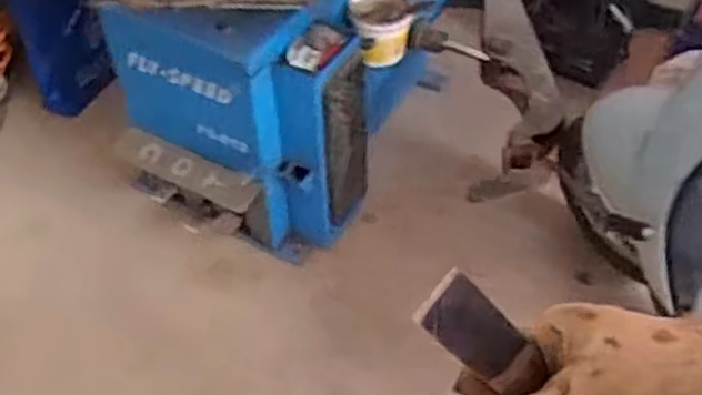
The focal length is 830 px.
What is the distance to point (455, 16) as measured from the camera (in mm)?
1807

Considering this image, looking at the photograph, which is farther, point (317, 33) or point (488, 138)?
point (488, 138)

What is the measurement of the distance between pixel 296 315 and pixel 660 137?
0.800 meters

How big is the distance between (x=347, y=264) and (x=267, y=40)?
51.9 cm

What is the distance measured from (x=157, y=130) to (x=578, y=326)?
4.531 feet

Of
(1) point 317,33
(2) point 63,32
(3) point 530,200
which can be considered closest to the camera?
(1) point 317,33

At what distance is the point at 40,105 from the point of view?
216.1cm

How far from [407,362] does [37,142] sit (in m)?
1.157

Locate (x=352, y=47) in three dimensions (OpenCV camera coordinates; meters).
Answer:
(0.002, -0.267, 1.516)

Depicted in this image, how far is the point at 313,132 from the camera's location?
156.8cm

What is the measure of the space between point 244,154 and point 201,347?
0.381m

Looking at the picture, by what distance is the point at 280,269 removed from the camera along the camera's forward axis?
172.6 cm

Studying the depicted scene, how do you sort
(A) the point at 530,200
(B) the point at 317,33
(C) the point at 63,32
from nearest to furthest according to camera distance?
1. (B) the point at 317,33
2. (A) the point at 530,200
3. (C) the point at 63,32

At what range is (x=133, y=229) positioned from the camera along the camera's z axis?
5.764 ft

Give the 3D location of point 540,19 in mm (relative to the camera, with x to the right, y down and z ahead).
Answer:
(455, -424, 2044)

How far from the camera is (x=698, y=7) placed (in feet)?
6.198

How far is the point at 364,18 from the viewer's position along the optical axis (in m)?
1.640

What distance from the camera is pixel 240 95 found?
1.523 m

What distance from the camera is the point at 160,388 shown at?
147.8 centimetres

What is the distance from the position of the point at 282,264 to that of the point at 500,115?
21.83 inches

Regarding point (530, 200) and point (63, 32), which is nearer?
point (530, 200)

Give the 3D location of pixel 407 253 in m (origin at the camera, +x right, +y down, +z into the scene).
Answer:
(0.119, 0.121, 1.757)
